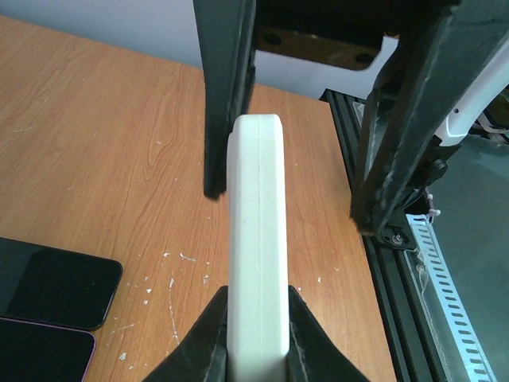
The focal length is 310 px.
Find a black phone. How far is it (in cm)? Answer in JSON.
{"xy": [50, 286], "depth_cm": 29.4}
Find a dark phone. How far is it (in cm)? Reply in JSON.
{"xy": [37, 352], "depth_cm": 26.0}
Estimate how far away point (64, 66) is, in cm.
51.8
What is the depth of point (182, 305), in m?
0.32
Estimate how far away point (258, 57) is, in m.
0.66
